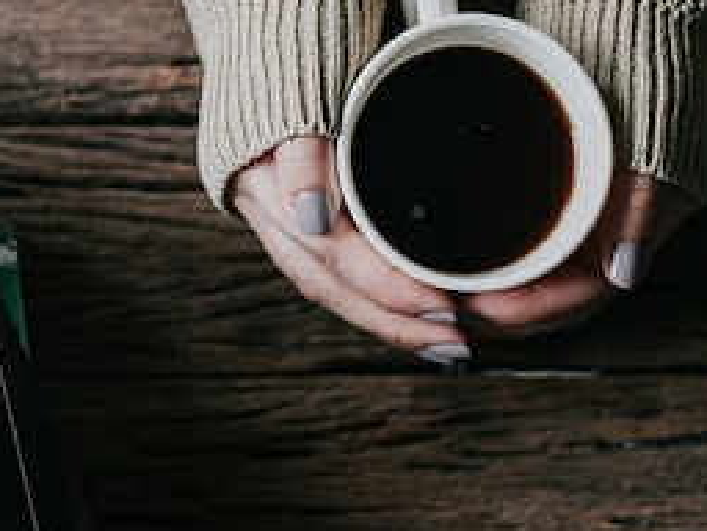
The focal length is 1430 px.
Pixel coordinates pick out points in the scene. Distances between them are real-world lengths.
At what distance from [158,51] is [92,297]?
149 millimetres

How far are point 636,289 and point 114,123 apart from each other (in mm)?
304

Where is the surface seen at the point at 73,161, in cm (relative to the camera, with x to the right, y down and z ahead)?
(-16, -6, 82)

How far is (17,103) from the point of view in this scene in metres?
0.81

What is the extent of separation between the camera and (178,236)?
0.83 m

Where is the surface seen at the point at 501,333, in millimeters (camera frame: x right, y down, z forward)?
(71, 33, 715)

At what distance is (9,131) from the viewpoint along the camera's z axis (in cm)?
81

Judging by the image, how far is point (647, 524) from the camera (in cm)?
86

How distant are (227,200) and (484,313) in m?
0.14

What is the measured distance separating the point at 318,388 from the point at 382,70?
0.80 ft

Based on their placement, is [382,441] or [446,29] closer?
[446,29]

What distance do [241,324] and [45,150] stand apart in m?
0.15

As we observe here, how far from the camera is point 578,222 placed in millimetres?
673

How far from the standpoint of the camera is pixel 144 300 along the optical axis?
0.82m

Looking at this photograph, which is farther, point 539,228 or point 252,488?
point 252,488

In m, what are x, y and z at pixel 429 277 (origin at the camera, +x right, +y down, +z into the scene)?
(0.03, 0.01, 0.65)

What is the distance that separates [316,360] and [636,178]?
23 cm

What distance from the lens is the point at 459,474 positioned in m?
0.85

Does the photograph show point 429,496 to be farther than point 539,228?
Yes

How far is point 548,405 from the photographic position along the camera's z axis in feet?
2.80

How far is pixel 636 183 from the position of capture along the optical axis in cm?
70
